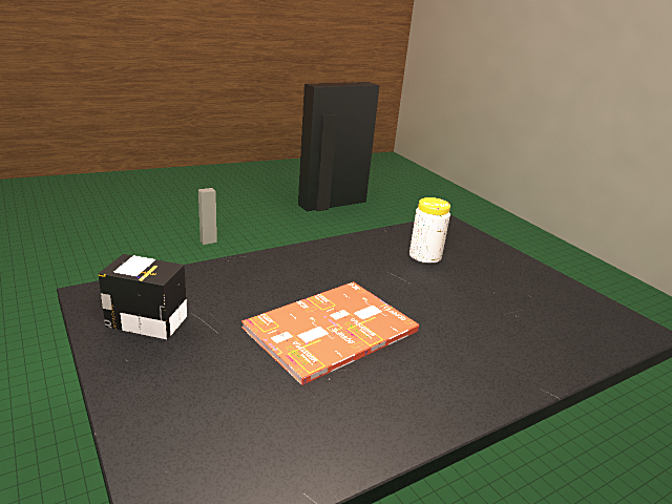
- real distance the box at pixel <143, 295> to the book at pixel <328, 331>: 28.5 cm
- the book at pixel <328, 331> depth value: 82.4 cm
- distance camera to pixel <420, 242>: 106.9 cm
- measured depth of the jar at pixel <429, 230>: 105.0 cm
- range to the box at pixel <143, 295>: 76.0 cm
- depth of pixel <347, 305>: 89.8 cm
- distance between pixel <308, 316> and the jar at pixel <429, 230>: 33.7 cm
- distant one of pixel <391, 265>, pixel <308, 316>: pixel <391, 265>
